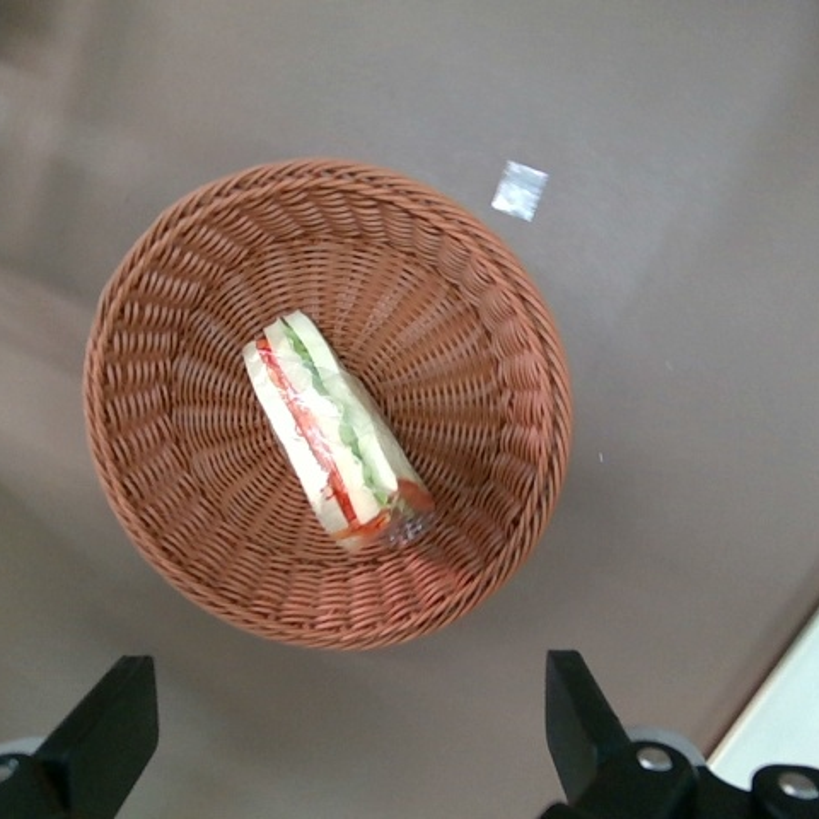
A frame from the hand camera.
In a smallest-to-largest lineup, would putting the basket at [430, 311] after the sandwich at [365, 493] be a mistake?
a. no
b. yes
a.
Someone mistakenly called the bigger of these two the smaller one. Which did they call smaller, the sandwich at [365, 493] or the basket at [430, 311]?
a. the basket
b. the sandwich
a.
